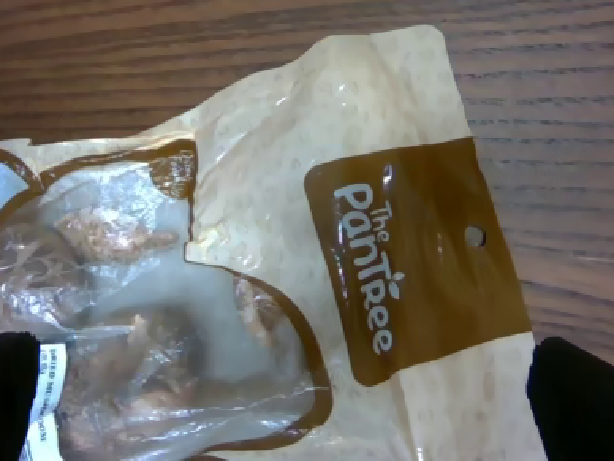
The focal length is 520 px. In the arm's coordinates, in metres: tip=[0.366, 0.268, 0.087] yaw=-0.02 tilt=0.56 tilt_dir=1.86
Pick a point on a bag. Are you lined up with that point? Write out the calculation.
Bag: at (247, 262)
Going straight down, the gripper lands at: (327, 307)
Gap right in the image ≈ -0.025 m
Gap up in the image ≈ 0.013 m
Image right, in the arm's axes = (cos(yaw), sin(yaw)) = (cos(-0.02), sin(-0.02)) = (1.000, -0.020)
Image up, in the arm's axes = (-sin(yaw), cos(yaw)) = (0.020, 1.000)
Move = gap right · image right + gap up · image up = -0.025 · (1.000, -0.020) + 0.013 · (0.020, 1.000) = (-0.025, 0.013) m
New position = tip + move = (0.366, 0.268) + (-0.025, 0.013) = (0.341, 0.281) m
Distance to move = √((-0.025)² + 0.013²) = 0.028 m
Lined up (within 0.02 m)? 0.028 ≥ 0.02, so no
